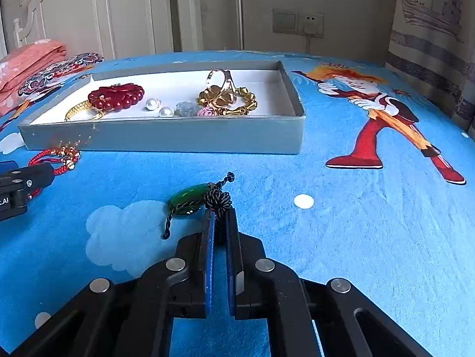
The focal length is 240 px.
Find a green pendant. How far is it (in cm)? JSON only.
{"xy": [195, 193], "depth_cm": 14.5}
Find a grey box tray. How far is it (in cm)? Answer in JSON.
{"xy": [212, 134], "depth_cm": 17.9}
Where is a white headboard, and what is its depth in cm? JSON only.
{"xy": [93, 3], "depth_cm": 85.6}
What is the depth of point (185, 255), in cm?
8.4
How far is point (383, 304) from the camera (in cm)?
8.1
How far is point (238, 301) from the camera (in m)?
0.06
